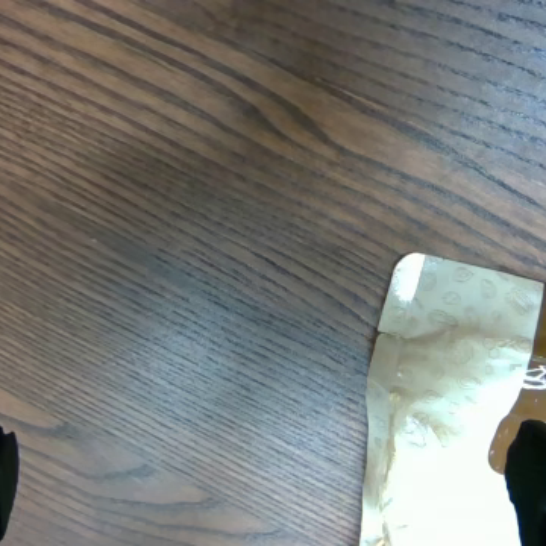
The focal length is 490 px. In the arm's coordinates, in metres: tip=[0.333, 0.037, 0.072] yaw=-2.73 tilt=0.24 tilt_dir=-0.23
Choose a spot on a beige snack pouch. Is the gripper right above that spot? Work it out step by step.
Beige snack pouch: at (504, 351)
Where the gripper would land: (287, 299)
Error right in the picture ≈ 0.071 m
Error up in the picture ≈ -0.010 m
Picture right, in the arm's axes = (cos(yaw), sin(yaw)) = (cos(-2.73), sin(-2.73)) = (-0.916, -0.400)
Picture up, in the arm's axes = (-sin(yaw), cos(yaw)) = (0.400, -0.916)
Move = error right · picture right + error up · picture up = 0.071 · (-0.916, -0.400) + (-0.010) · (0.400, -0.916) = (-0.069, -0.019) m
Target = tip + move = (0.333, 0.037) + (-0.069, -0.019) = (0.264, 0.018) m
Distance to move = √((-0.069)² + (-0.019)²) = 0.072 m
Lined up (within 0.02 m)? 0.072 ≥ 0.02, so no
